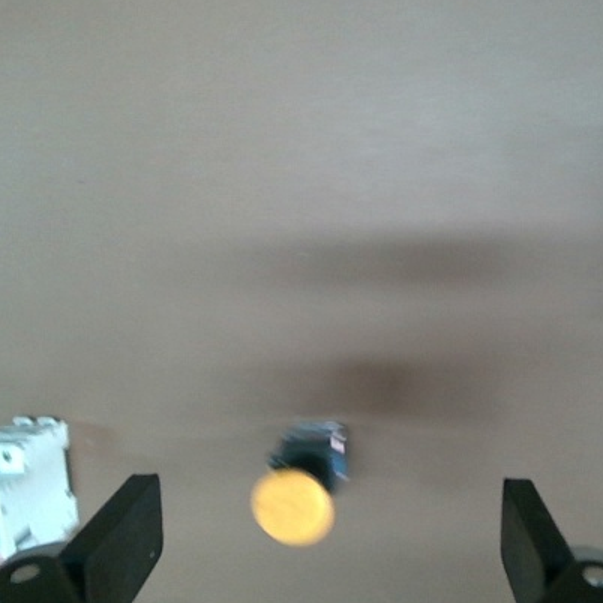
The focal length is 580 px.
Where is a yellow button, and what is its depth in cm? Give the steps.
Pixel: (293, 509)
Edge pixels: (267, 532), (318, 481)
Size in pixels = √((318 − 267)² + (532 − 481)²) = 72 px
True size ≈ 3.8 cm
Depth = focal length × true size ÷ size in pixels = 580 × 3.8 ÷ 72 = 30.6 cm
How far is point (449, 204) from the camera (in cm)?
33.7
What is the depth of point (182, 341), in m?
0.364
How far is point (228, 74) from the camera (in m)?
0.335
